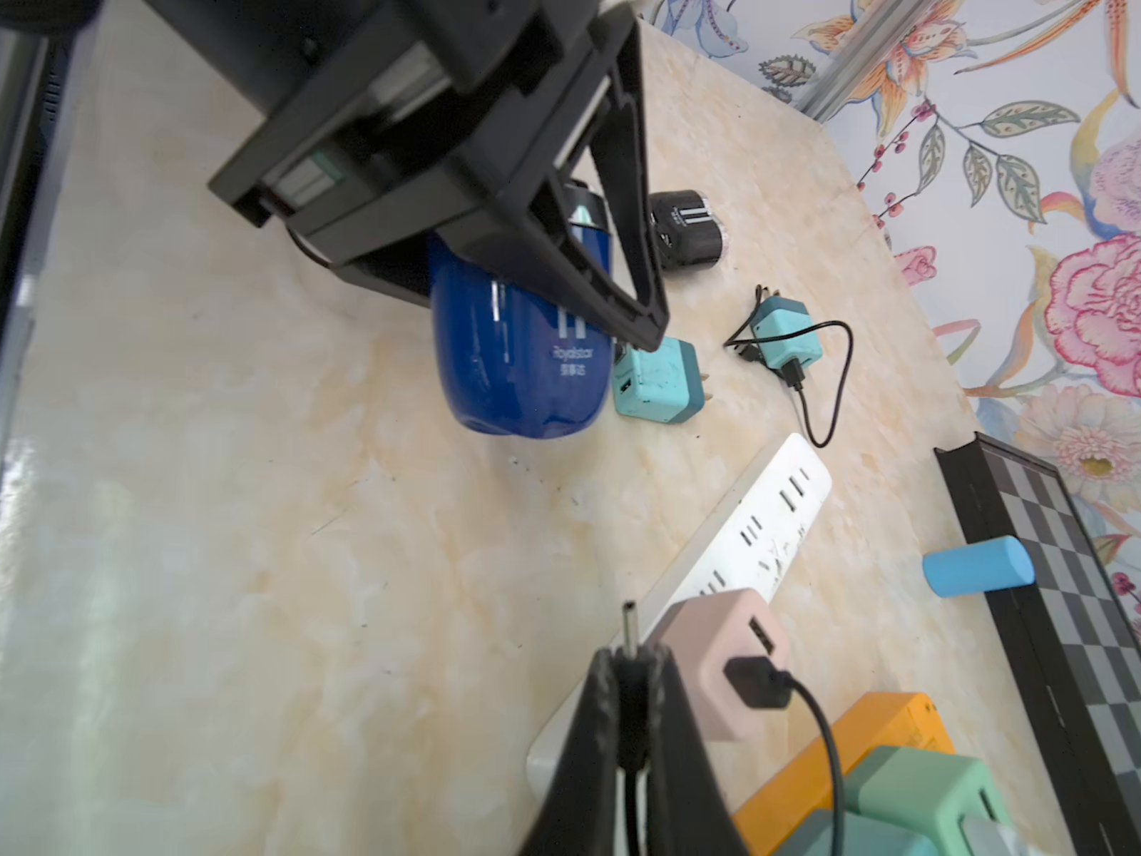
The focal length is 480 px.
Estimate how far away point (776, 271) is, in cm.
43.2
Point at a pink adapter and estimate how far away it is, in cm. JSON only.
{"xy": [722, 658], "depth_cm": 14.8}
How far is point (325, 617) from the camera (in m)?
0.159
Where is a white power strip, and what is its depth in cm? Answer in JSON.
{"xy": [774, 511], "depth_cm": 26.0}
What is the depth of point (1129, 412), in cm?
46.7
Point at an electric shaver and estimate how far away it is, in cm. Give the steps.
Position in the image: (514, 357)
Opposite edges: (432, 321), (598, 412)
Size in the image = sqrt((598 - 432)^2 + (412 - 321)^2) = 189 px
Actual size ≈ 4.9 cm
Depth = focal length * actual size / size in the image = 480 * 4.9 / 189 = 12.4 cm
